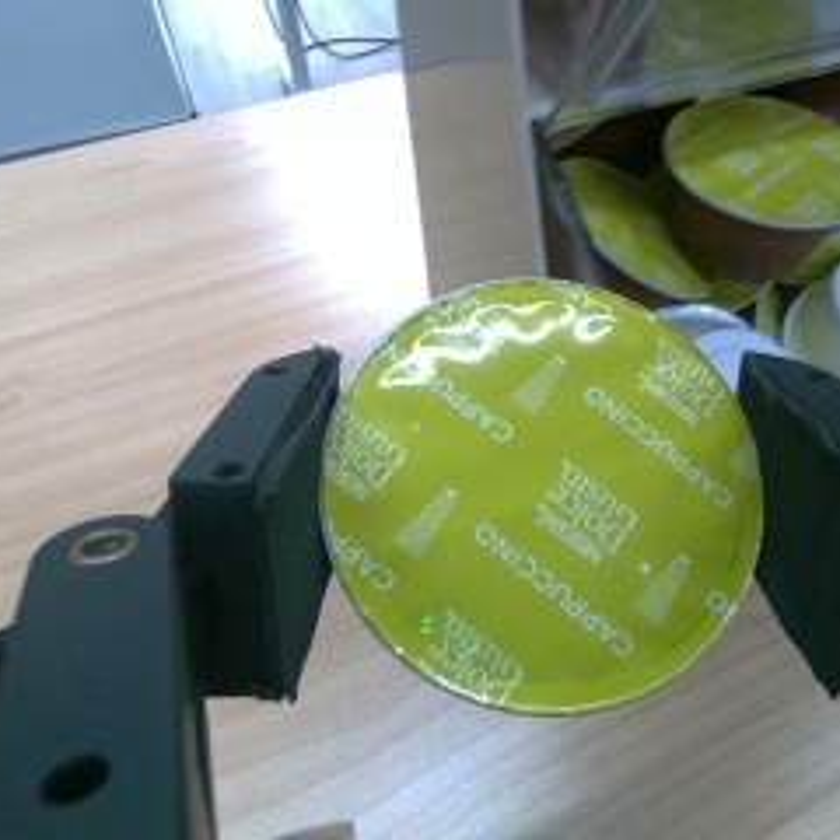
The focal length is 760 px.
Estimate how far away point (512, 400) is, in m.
0.083
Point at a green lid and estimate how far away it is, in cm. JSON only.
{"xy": [544, 495], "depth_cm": 8.0}
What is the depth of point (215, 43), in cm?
153.9
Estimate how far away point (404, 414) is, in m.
0.082
